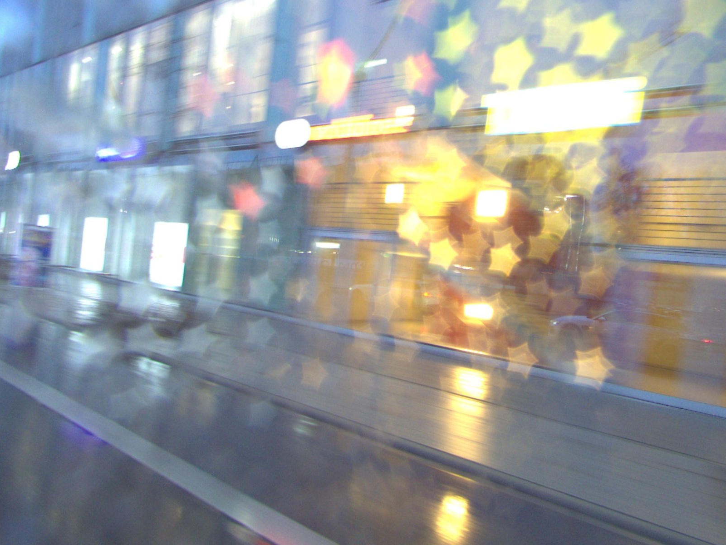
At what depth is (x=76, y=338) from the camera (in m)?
7.85

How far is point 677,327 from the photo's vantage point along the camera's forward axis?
6974mm

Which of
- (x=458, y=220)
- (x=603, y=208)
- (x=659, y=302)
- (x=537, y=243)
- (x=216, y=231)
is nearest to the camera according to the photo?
(x=659, y=302)

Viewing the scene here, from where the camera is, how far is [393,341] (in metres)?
9.76

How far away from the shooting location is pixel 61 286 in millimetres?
15021

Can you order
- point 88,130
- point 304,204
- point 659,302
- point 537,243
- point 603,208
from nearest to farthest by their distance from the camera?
point 659,302 < point 603,208 < point 537,243 < point 304,204 < point 88,130

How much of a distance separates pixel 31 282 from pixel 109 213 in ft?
19.2

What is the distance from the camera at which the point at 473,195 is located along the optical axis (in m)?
12.0

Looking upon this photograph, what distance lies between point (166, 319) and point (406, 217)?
5.44 m

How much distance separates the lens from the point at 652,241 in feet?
23.6

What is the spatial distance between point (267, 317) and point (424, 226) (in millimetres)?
6419

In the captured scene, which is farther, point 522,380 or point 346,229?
point 346,229

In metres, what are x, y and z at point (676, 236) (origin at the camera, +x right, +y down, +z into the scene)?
(4.99, -0.55, 7.04)

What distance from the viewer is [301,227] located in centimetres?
1127

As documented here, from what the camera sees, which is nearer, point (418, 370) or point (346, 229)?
point (418, 370)

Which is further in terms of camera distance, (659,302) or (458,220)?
(458,220)

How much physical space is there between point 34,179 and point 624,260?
543 inches

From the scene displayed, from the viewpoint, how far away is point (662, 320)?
7.07 meters

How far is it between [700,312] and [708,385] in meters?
1.07

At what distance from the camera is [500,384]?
23.8 feet

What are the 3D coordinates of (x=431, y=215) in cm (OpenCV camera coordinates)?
(235, -188, 1530)

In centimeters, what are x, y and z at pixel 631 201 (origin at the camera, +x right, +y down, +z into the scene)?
(448, -114, 740)

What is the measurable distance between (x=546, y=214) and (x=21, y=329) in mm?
12963
